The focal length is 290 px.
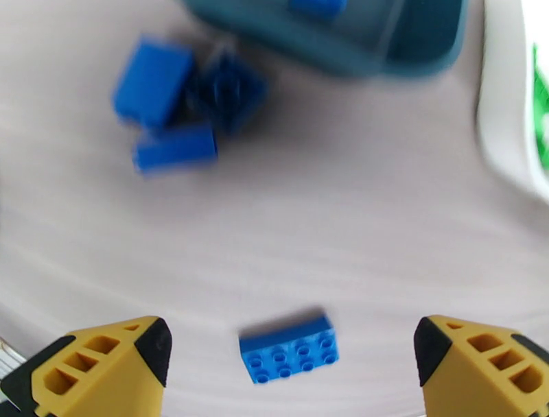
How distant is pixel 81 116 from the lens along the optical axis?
13.6cm

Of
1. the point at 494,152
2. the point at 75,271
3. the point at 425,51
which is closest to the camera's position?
the point at 425,51

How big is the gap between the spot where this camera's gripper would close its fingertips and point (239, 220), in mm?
90

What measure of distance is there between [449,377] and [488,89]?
222 millimetres

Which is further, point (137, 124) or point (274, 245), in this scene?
point (274, 245)

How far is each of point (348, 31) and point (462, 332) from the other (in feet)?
0.575

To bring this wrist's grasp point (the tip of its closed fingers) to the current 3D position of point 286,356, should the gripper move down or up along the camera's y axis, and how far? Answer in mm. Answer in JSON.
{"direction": "down", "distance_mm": 48}

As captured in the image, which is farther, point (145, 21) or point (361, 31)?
point (361, 31)

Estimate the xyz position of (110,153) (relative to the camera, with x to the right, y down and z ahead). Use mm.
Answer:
(-100, -29, 145)

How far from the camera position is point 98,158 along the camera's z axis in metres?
0.143

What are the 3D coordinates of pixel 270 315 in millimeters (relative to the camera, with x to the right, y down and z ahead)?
(-8, 74, 181)

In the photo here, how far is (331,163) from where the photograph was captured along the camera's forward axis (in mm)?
172

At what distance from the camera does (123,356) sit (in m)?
0.062

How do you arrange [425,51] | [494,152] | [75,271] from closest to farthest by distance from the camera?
[425,51] → [75,271] → [494,152]

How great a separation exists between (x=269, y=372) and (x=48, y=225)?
17.7 cm

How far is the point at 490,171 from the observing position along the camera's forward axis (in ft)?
0.667

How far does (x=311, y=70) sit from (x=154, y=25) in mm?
102

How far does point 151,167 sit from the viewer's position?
0.124m

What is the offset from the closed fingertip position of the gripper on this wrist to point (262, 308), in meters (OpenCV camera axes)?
(-0.015, 0.020, 0.089)

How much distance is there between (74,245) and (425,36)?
9.94 inches

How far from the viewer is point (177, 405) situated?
180mm

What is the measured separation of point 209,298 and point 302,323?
66 mm

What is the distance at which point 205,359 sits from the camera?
0.581ft

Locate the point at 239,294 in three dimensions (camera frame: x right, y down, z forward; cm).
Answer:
(-2.7, 5.7, 17.4)

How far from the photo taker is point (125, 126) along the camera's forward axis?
14.4 cm

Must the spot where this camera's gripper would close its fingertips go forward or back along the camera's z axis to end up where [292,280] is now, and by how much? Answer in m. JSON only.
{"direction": "forward", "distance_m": 0.090}
